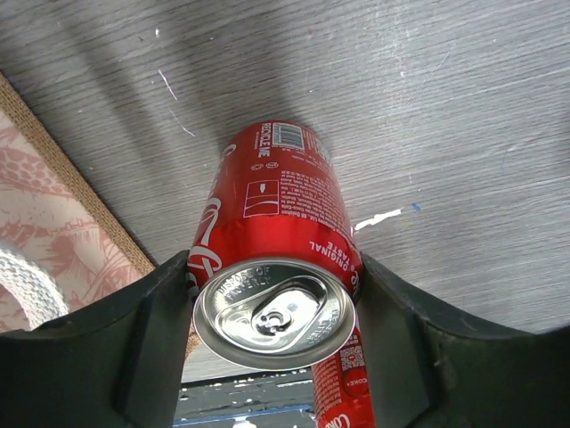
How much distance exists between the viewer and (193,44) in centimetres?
17.3

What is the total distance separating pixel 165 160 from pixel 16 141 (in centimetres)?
7.8

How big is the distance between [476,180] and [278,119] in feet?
0.421

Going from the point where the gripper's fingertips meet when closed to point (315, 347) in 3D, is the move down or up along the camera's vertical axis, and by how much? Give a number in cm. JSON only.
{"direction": "down", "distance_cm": 3.0}

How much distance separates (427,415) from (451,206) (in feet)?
0.584

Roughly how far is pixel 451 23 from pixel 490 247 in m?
0.154

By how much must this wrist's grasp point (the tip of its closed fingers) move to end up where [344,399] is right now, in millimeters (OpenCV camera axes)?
(35, 74, 27)

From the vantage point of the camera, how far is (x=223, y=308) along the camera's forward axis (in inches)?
4.62

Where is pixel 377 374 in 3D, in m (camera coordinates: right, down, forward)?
(0.031, 0.049, 0.110)

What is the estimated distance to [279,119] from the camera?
0.636 feet

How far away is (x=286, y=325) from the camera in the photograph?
0.121 m

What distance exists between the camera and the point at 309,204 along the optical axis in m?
0.125

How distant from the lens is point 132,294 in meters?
0.096

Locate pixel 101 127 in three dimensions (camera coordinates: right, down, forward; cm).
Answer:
(-10.2, -5.2, 19.7)

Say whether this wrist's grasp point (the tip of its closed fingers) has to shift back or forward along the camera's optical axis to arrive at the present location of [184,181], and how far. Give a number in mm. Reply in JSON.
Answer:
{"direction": "forward", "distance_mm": 67}

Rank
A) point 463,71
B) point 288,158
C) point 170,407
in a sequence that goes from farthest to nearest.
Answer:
point 463,71, point 288,158, point 170,407

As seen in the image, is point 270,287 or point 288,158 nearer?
point 270,287

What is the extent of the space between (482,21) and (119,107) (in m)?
0.190

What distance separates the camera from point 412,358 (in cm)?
8.1

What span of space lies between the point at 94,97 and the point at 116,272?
4.31 inches

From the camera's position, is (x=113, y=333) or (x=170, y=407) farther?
(x=170, y=407)

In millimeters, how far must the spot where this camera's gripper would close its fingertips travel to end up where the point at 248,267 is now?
42

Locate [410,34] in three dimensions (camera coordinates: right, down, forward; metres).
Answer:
(0.064, -0.090, 0.170)

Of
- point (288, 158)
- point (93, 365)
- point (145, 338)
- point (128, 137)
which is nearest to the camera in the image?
point (93, 365)

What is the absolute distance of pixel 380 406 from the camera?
10.6 centimetres

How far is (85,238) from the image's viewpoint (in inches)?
8.37

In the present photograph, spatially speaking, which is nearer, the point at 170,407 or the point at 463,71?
the point at 170,407
